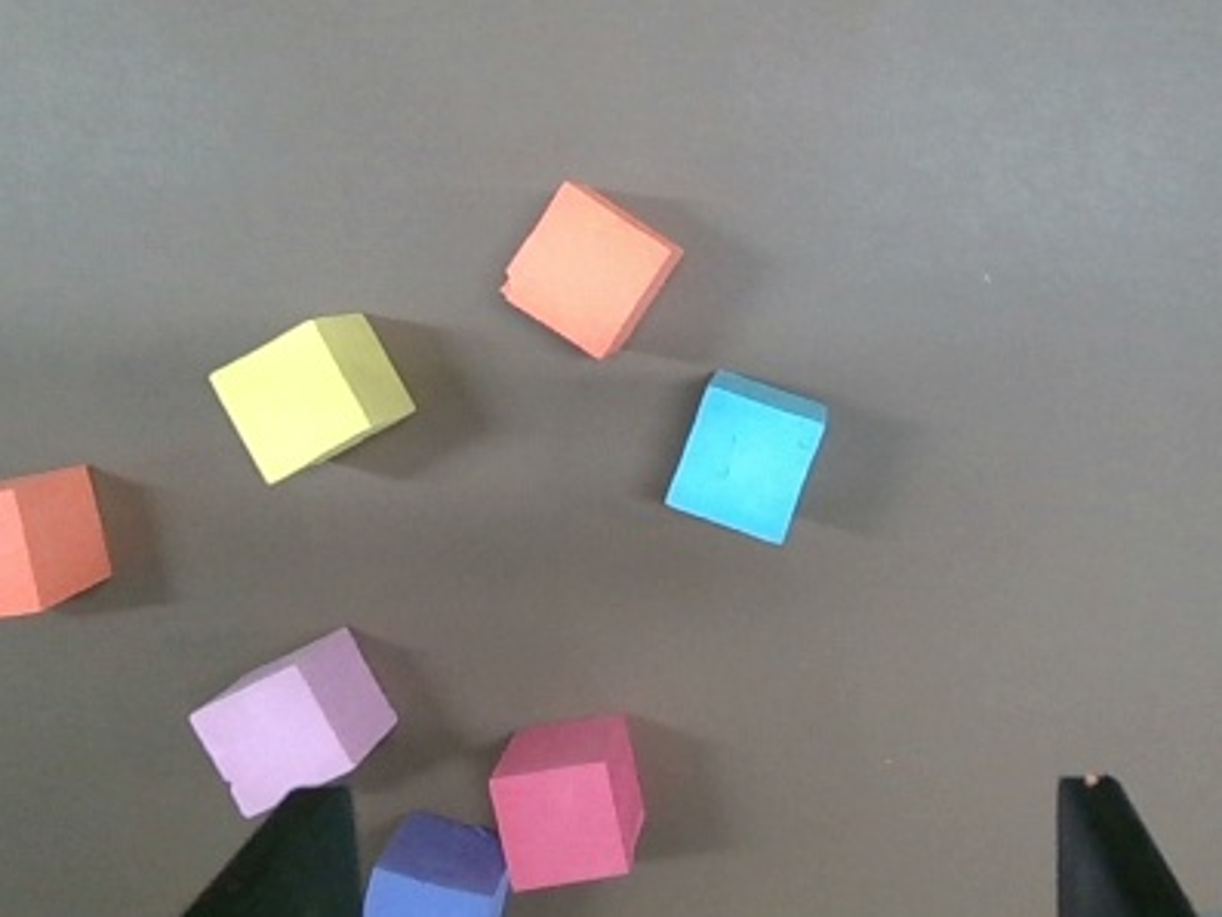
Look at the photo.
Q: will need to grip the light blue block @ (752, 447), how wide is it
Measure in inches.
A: Approximately 2in.
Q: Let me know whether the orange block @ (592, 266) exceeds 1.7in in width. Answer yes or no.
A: Yes.
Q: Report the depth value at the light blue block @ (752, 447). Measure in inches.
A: 22in from the camera.
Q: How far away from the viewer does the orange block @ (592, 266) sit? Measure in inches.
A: About 22in.
